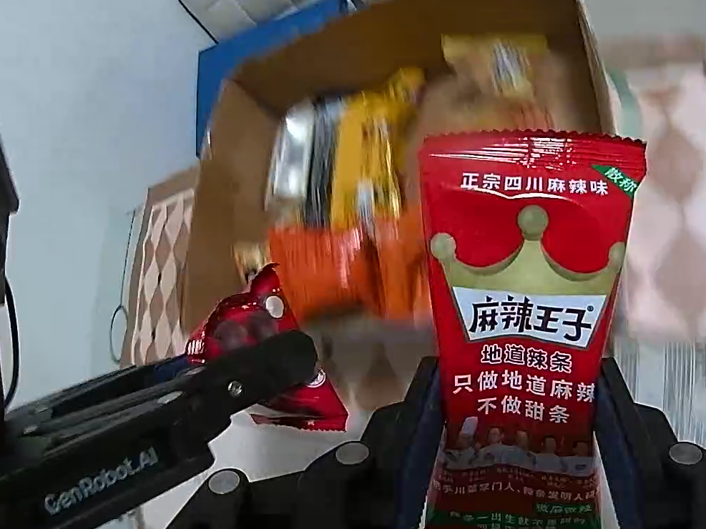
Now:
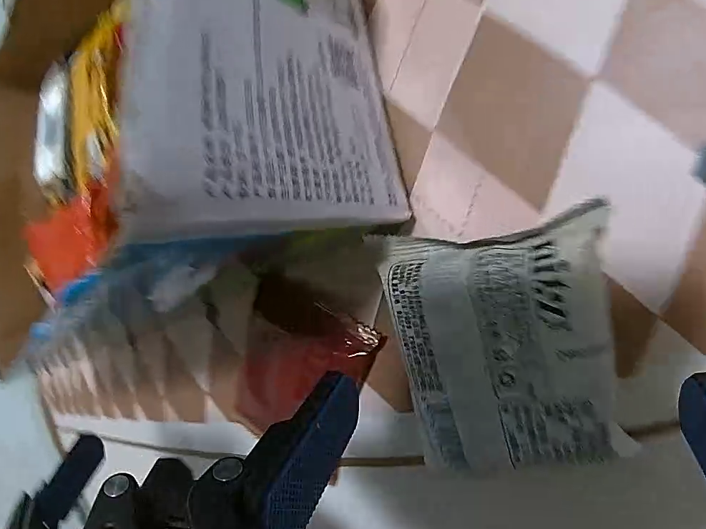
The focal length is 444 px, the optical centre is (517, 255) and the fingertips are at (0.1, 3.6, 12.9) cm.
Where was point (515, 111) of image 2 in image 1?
[688, 277]
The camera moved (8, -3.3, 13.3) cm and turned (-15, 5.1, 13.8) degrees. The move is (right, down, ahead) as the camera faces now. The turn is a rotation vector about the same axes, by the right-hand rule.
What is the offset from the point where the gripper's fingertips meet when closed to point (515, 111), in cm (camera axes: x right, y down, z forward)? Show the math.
In image 1: (688, 277)
Lens distortion: too large to triangulate
Estimated depth ≈ 14.3 cm
Right of the camera ≈ -0.1 cm
Down from the camera ≈ -4.8 cm
Offset = (right, down, depth) − fingertips = (-0.1, -4.8, 14.3) − (0.1, 3.6, 12.9) = (-0.2, -8.4, 1.4) cm
Between the fingers? no
